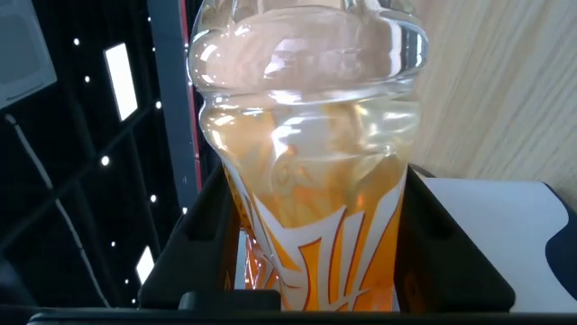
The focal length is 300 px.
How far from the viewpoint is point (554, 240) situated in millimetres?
104

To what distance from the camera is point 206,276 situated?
0.227ft

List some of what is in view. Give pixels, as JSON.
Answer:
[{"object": "white scanner", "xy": [492, 225]}, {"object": "orange bottle", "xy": [310, 203]}]

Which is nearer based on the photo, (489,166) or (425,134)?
(489,166)

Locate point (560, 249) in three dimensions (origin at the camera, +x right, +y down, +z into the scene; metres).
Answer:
(0.095, 0.030, 0.101)

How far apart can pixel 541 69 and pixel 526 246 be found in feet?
0.405

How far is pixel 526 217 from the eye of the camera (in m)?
0.114

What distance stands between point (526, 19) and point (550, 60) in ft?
0.118

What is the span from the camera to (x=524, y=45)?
0.182 meters

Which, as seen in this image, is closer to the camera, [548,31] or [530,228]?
[530,228]

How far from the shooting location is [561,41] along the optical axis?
15.8cm

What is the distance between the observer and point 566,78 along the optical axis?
0.502ft

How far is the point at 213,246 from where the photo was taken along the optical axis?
7.7 cm

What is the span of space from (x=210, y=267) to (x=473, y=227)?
9.9cm

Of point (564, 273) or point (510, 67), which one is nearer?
point (564, 273)

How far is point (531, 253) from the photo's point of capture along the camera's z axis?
9.9cm

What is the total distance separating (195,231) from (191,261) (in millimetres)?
11

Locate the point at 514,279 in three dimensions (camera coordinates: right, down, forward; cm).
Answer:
(7.3, 3.7, 9.3)
